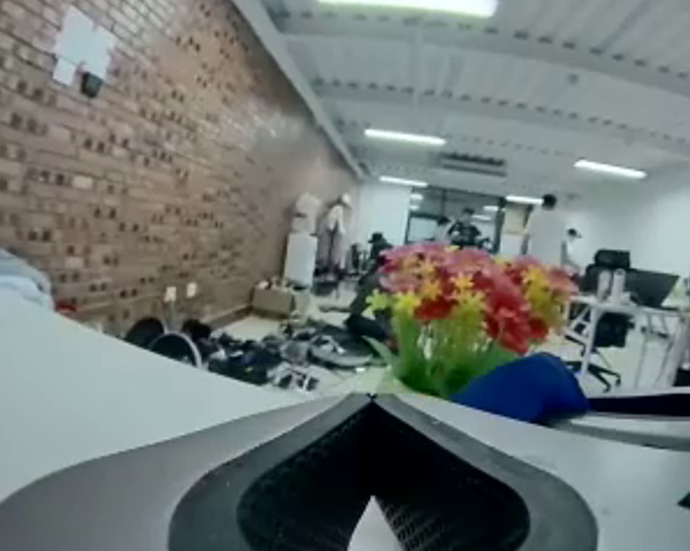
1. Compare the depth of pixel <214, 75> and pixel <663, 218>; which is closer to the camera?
pixel <214, 75>
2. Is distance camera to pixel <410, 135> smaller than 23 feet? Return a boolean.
true
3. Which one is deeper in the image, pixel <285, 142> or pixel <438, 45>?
pixel <285, 142>
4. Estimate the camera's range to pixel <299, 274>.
13.4 feet
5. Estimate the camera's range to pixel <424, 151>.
14.9 feet
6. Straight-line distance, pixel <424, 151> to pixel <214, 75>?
10.5 feet
